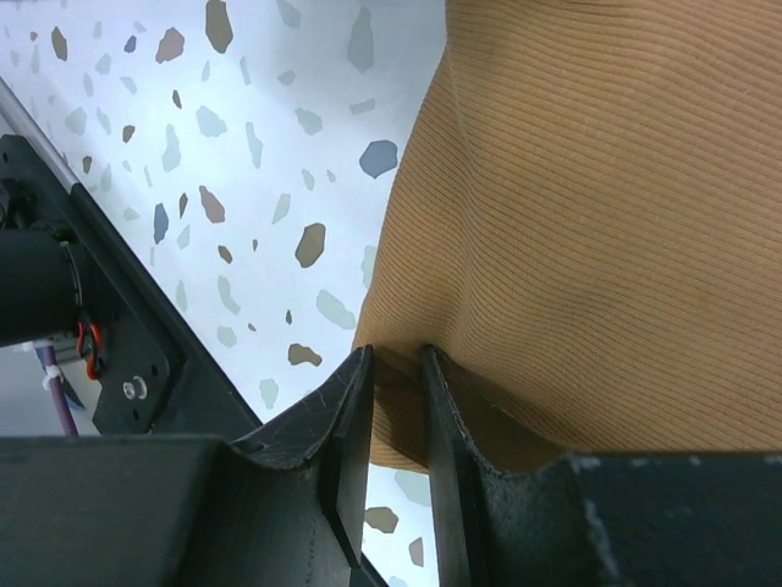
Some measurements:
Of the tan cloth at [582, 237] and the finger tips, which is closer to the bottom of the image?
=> The finger tips are nearer the bottom of the image than the tan cloth at [582, 237].
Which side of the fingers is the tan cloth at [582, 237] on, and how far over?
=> Approximately 46 mm right.
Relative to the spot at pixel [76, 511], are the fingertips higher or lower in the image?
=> In the image, the fingertips appear higher than the spot at pixel [76, 511].
